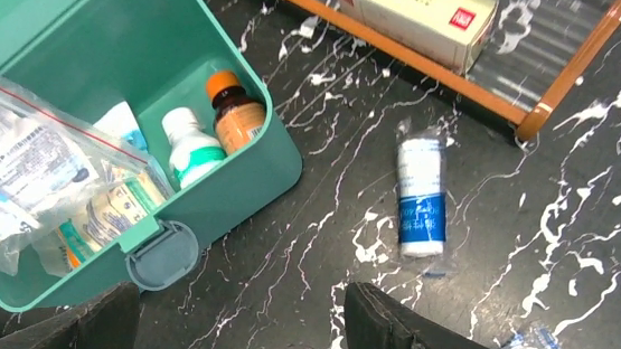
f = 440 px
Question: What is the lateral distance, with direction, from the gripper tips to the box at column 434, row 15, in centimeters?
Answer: 12.4 cm to the right

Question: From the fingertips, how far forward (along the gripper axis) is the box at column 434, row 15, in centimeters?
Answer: 21.4 cm

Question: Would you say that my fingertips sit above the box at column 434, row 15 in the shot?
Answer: no

